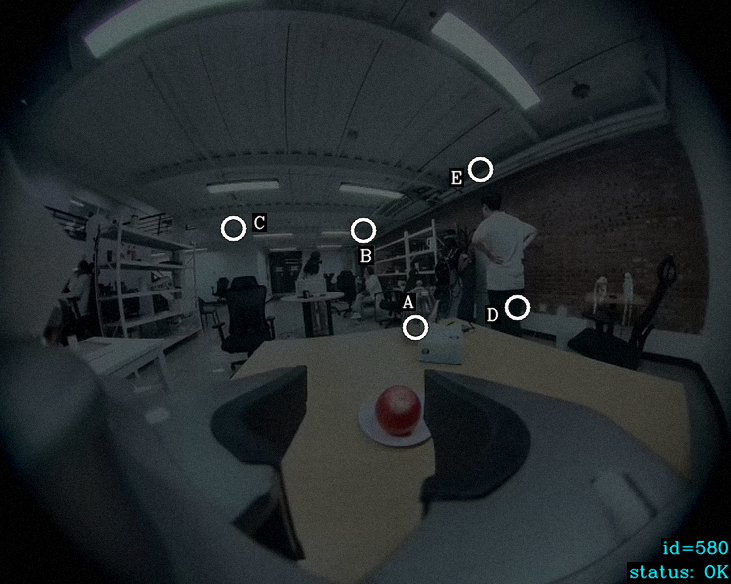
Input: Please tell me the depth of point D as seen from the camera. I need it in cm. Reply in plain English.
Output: The camera is 117 cm from point D.
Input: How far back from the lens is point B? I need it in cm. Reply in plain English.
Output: I'd say 521 cm.
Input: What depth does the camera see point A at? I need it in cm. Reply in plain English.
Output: 63 cm.
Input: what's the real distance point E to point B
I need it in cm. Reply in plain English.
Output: Somewhere around 353 cm.
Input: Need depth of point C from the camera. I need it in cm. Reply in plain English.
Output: I'd estimate 453 cm.
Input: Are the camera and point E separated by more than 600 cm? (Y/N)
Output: N
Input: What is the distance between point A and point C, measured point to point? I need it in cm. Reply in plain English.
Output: It comes to 617 cm.
